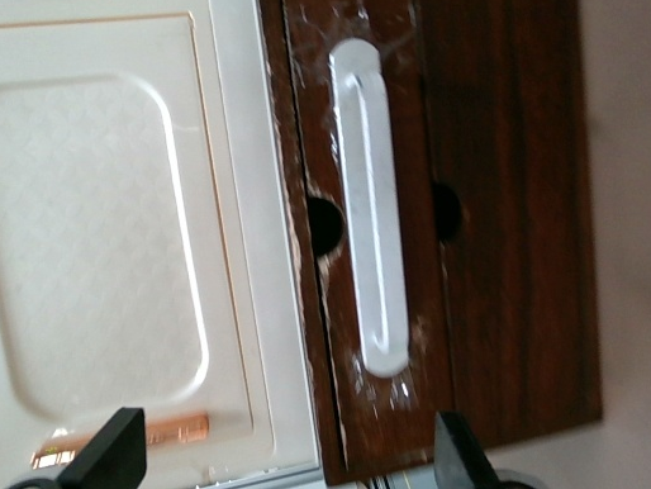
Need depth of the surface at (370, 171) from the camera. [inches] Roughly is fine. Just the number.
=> 11
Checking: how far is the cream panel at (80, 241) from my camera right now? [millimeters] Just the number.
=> 292
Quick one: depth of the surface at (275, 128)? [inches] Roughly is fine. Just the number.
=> 12
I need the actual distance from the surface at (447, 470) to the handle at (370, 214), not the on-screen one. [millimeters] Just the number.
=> 183
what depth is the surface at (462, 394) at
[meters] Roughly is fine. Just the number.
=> 0.34
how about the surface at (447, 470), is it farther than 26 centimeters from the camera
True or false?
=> False.
